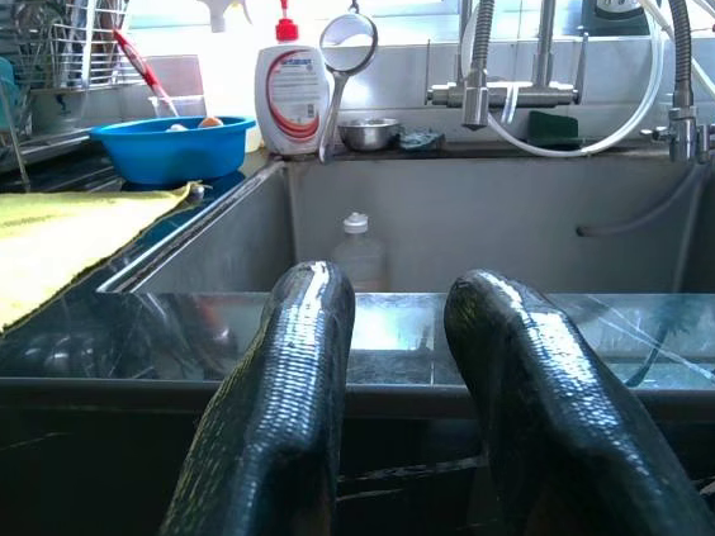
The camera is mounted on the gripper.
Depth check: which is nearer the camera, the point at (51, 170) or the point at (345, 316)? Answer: The point at (345, 316)
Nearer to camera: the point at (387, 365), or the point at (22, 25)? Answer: The point at (387, 365)
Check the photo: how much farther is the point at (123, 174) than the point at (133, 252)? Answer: 7.2 inches
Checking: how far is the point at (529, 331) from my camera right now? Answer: 2.7 inches
